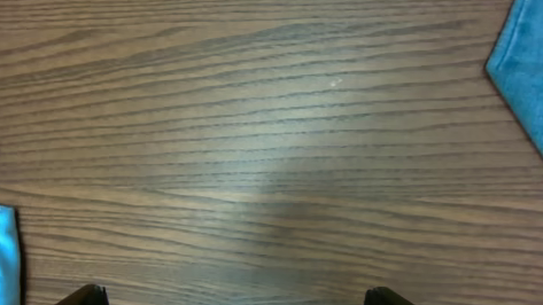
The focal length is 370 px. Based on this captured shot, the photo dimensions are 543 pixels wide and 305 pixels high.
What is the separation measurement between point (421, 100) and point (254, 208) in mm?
135

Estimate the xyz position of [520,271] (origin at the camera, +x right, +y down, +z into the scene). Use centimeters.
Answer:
(16.2, 7.8, 25.5)

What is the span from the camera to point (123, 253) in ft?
0.88

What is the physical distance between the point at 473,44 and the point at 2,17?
1.132 ft

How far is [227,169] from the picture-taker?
0.870 ft

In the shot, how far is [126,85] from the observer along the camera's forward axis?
270 millimetres

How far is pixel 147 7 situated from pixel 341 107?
15.9 centimetres

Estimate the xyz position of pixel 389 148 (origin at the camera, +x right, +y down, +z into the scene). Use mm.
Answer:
(79, -2, 261)

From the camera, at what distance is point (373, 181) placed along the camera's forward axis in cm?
26.1

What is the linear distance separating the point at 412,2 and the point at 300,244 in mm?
181

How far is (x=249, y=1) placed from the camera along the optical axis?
0.27 metres

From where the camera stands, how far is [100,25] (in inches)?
10.71

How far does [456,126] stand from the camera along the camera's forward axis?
0.26 m

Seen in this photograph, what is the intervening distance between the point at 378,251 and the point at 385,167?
5.7 cm

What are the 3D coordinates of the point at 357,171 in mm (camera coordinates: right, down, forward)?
(58, 13, 262)

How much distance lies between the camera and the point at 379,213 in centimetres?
26.0

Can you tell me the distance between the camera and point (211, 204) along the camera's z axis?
26.5 cm
